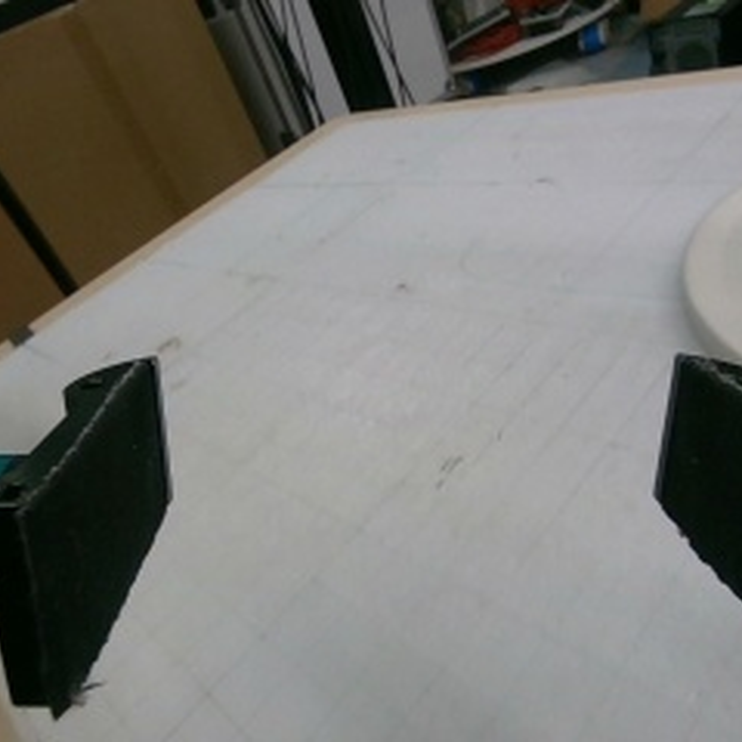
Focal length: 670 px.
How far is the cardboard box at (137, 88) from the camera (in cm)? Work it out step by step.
True size ≈ 71.9 cm
Endpoints: (4, 178), (210, 40)
Size in pixels = sqrt((210 - 4)^2 + (178 - 40)^2) = 248 px
Depth = focal length * true size / size in pixels = 670 * 71.9 / 248 = 194.2 cm
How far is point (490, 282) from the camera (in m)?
0.337
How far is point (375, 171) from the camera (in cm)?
53.6
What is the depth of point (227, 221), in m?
0.580
